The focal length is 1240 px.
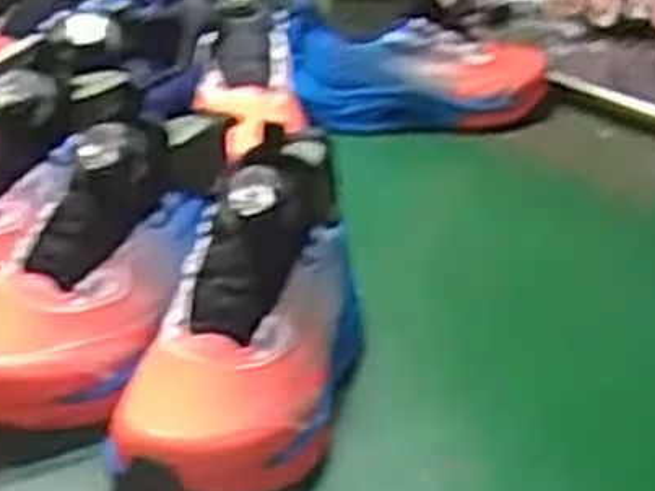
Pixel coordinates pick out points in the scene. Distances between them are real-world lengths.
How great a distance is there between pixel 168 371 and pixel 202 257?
2.62 inches

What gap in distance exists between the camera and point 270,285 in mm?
648

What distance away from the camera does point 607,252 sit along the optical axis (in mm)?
844

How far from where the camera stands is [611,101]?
1.11 m

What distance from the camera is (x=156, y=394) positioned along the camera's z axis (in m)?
0.61

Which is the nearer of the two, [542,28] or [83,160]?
[83,160]

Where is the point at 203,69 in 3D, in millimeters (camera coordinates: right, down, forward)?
(-93, -133, 941)

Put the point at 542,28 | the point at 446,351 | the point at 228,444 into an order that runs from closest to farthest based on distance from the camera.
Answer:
the point at 228,444 → the point at 446,351 → the point at 542,28

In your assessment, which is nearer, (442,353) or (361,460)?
(361,460)

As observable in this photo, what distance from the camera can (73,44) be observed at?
0.85 meters

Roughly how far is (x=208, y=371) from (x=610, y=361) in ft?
0.83

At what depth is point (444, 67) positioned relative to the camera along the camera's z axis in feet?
3.49

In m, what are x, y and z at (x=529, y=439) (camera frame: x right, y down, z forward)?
(0.109, 0.105, 0.668)

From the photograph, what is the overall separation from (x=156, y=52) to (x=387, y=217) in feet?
0.69

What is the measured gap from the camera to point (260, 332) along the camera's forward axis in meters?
0.64

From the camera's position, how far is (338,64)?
103.7 cm

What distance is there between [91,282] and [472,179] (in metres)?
0.43

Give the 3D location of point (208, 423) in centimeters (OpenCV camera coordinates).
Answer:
(-5.7, 8.6, 60.5)

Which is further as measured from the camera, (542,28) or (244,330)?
(542,28)

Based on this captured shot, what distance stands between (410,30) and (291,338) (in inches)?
19.19

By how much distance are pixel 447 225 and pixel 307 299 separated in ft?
1.01

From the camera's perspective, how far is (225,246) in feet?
2.13

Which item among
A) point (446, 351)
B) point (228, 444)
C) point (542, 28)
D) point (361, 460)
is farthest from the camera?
point (542, 28)
